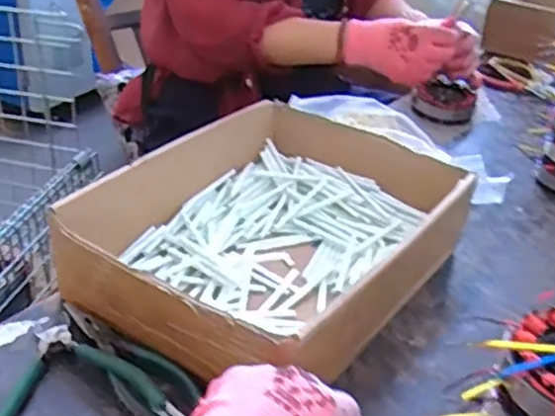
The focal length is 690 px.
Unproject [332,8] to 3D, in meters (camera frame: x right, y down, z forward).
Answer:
(0.085, -0.310, 1.074)

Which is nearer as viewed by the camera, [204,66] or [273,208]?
[273,208]

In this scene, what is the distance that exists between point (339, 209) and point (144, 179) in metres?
0.20

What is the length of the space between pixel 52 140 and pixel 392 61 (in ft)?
2.27

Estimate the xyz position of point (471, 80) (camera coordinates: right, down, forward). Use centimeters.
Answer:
(26.4, -17.5, 96.2)

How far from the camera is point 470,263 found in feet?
2.22

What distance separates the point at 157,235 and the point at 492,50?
0.78 m

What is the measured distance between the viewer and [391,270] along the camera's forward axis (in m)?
0.52

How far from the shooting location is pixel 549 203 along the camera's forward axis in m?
0.79

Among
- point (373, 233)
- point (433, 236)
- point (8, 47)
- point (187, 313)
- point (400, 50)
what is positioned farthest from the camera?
point (8, 47)

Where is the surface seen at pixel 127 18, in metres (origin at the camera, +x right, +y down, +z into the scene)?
(-0.282, -0.357, 1.270)

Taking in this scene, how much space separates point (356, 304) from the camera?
1.608 ft

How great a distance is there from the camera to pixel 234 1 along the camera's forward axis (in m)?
0.90

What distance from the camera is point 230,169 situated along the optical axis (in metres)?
0.71

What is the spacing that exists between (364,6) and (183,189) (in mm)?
583

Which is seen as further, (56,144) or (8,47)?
(56,144)

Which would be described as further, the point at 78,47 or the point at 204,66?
the point at 78,47

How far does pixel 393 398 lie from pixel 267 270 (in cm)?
15.7

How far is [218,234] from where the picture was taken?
0.65 meters

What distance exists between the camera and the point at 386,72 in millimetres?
904

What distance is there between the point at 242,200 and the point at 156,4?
0.46 meters

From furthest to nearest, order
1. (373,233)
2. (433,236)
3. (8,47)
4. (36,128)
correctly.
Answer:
(36,128) > (8,47) > (373,233) > (433,236)

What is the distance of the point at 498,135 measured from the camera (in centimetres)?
92.3
